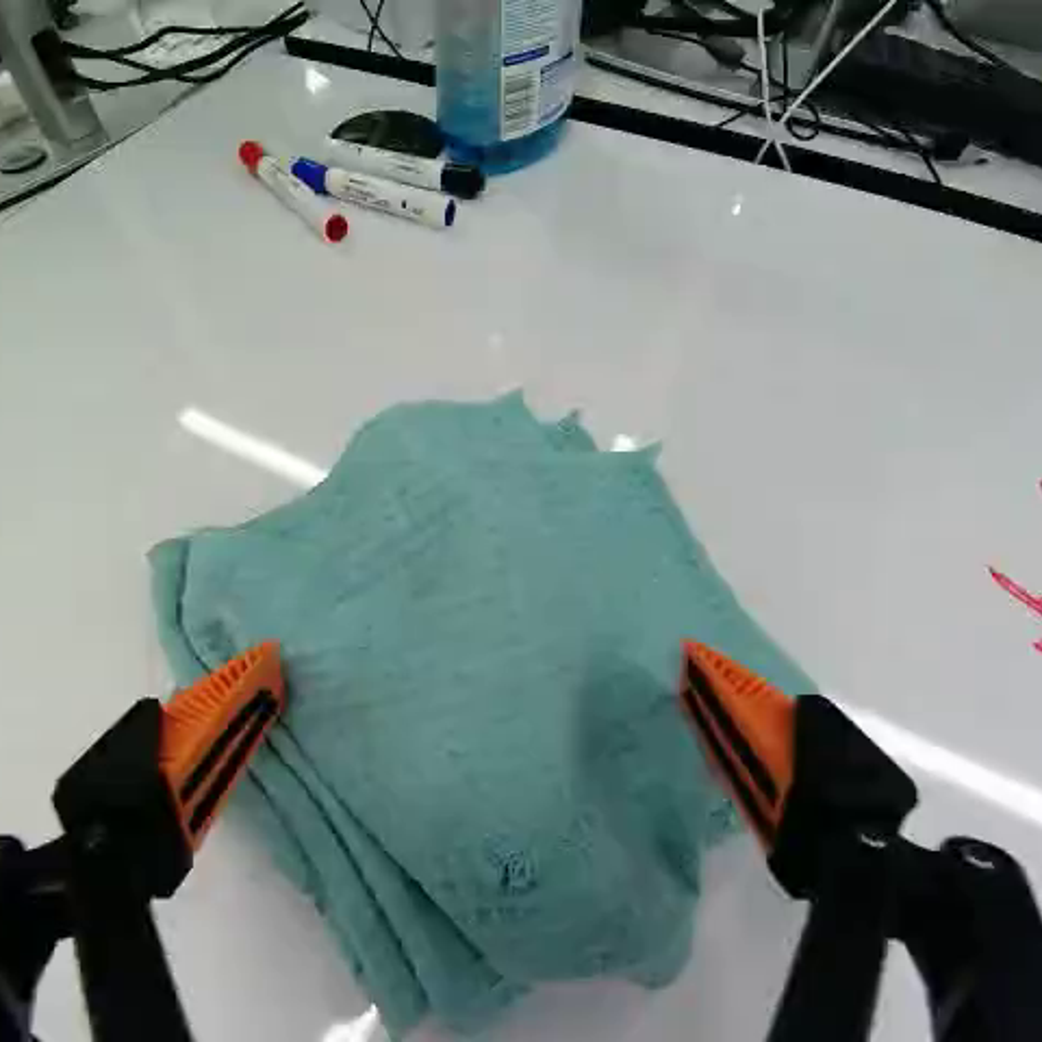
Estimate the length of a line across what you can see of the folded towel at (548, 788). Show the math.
Actual span ≈ 19.9 cm
Edges: (335, 464), (672, 977)
Span in pixels = √((672 - 335)² + (977 - 464)²) = 614 px
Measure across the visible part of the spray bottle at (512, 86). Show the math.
Actual span ≈ 9.5 cm
Edges: (437, 86), (572, 86)
Span in pixels = 572 - 437 = 135 px
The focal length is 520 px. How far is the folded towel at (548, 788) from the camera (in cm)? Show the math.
Distance = focal length × actual span / span in pixels = 520 × 19.9 / 614 = 16.9 cm
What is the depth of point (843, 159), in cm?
38.2
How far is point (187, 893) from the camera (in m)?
0.162
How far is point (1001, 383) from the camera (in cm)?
28.2
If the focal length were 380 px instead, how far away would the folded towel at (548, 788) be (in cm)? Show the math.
Distance = focal length × actual span / span in pixels = 380 × 19.9 / 614 = 12.3 cm
